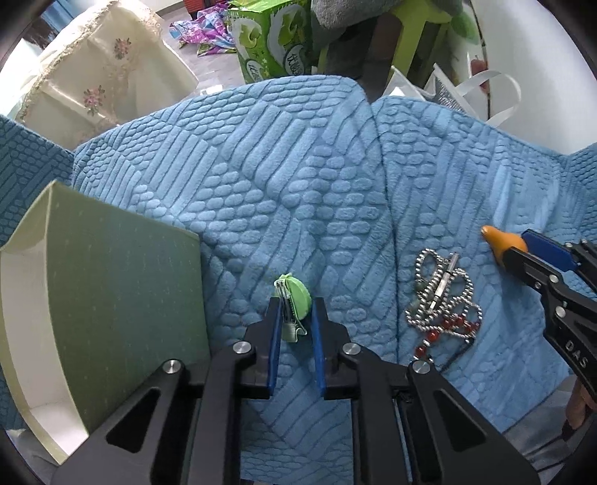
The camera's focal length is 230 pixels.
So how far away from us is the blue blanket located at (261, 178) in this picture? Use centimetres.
14.8

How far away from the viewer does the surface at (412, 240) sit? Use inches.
5.3

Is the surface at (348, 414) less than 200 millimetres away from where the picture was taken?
yes

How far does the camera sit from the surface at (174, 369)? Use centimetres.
6.3

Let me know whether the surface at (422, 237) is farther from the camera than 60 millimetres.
yes

